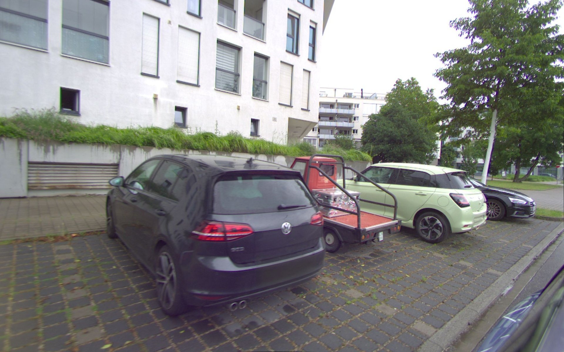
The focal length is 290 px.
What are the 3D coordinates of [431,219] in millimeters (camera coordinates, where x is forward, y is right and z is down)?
(6105, 3212, 955)

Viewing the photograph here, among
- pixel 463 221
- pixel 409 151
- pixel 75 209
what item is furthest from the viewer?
pixel 409 151

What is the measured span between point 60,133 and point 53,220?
3315 millimetres

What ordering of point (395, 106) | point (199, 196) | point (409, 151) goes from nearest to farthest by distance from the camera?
1. point (199, 196)
2. point (409, 151)
3. point (395, 106)

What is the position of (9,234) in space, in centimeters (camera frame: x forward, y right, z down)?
(436, -402, 89)

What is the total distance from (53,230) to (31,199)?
10.9 feet

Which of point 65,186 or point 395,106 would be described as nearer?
point 65,186

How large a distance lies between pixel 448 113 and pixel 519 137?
29725 mm

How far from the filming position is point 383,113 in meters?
48.6

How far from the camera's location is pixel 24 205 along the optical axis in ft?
21.0

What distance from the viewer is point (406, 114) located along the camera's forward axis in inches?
1667

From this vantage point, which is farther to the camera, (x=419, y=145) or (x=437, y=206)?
(x=419, y=145)

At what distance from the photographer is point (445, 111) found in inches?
528

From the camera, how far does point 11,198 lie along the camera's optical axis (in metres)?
6.98

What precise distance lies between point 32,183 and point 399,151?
1678 inches

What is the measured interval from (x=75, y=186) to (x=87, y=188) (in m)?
0.29

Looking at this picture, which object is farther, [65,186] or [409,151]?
[409,151]

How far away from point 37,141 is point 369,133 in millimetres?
45066

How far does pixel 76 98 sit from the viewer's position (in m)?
10.4

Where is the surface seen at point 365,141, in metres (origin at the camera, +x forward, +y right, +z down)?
(51.71, 15.52, -5.31)

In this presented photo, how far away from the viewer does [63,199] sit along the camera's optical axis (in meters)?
7.14

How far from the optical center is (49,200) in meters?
7.01

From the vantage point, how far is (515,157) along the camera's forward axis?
120 feet
